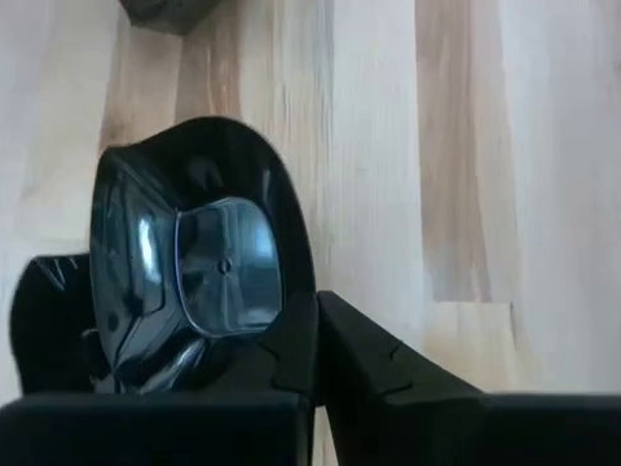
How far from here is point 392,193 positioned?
0.703 ft

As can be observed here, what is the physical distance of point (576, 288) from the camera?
0.654ft

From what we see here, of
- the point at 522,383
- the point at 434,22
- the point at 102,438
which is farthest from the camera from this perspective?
the point at 434,22

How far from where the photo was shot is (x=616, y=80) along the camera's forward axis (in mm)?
220

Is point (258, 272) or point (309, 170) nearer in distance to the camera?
point (258, 272)

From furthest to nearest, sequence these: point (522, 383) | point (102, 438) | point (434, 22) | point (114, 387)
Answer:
point (434, 22) → point (522, 383) → point (114, 387) → point (102, 438)

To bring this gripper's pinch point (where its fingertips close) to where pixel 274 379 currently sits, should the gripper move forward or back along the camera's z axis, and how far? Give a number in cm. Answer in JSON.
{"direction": "back", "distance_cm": 4.8}

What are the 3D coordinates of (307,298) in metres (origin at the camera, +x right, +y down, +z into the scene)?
(-0.001, 0.016, 0.101)

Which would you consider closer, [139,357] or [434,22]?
[139,357]

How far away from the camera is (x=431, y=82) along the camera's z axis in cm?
22.6

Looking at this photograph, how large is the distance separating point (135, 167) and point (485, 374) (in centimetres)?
17.2

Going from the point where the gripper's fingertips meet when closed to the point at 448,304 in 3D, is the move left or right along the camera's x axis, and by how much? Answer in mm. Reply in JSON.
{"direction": "right", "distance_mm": 62}

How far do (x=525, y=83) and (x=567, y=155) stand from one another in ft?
0.140

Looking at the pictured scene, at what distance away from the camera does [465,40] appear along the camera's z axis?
0.230 meters

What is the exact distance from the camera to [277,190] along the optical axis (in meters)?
0.138

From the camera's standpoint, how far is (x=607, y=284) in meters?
0.199

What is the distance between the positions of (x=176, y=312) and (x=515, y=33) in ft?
0.729

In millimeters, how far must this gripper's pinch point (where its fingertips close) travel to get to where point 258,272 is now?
32

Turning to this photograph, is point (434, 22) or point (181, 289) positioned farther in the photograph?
point (434, 22)

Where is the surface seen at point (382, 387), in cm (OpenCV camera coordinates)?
(1.0, 2.2, 6.1)

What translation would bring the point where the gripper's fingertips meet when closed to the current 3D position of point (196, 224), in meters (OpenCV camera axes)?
(-0.041, -0.022, 0.030)

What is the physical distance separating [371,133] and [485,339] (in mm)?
114

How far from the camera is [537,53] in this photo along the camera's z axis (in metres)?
0.226

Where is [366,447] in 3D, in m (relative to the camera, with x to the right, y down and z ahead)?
(0.009, 0.034, 0.067)

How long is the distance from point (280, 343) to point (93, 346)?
0.098m

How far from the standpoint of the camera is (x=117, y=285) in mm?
138

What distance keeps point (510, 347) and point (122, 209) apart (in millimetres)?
175
